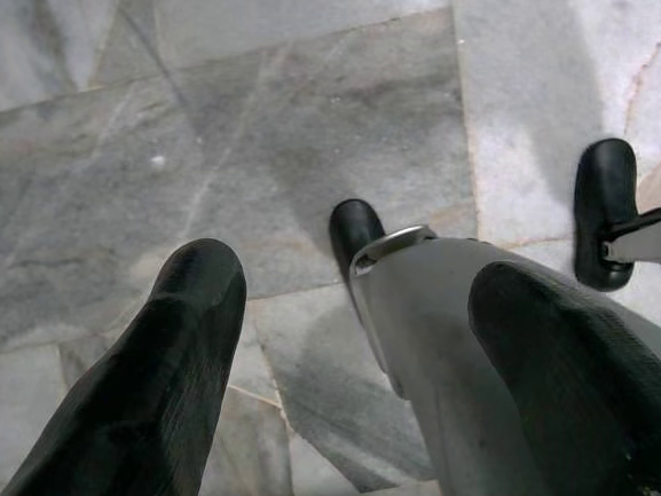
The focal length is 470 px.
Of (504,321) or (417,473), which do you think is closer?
(504,321)

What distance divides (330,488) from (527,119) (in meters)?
0.569

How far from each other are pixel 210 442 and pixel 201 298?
2.7cm

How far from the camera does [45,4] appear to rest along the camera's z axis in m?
0.575

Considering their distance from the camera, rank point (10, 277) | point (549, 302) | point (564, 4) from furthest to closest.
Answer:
point (10, 277) > point (564, 4) > point (549, 302)

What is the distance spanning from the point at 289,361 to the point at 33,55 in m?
0.505

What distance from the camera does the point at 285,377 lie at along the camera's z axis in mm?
634

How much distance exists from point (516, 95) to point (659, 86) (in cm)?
17.9

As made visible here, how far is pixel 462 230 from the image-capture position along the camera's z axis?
60.1 cm

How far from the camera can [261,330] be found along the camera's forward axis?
2.047 ft

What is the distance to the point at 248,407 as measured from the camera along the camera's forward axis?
2.106ft

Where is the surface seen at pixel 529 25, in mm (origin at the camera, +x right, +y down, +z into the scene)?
(243, -271, 566)

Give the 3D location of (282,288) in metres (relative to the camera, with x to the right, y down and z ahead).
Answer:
(-0.063, 0.053, 0.615)

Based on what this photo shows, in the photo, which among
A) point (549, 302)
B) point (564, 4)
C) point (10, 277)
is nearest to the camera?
point (549, 302)

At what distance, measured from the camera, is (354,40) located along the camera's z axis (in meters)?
0.572

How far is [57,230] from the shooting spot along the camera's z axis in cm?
61.3

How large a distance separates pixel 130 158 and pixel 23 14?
0.212 meters

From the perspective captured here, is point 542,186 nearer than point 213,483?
Yes

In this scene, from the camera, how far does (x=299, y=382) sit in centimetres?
63.5

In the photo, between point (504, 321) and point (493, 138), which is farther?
point (493, 138)

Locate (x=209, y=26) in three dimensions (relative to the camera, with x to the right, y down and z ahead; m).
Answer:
(-0.148, -0.270, 0.572)

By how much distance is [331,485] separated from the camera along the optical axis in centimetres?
66.1

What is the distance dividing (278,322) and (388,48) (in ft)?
1.228
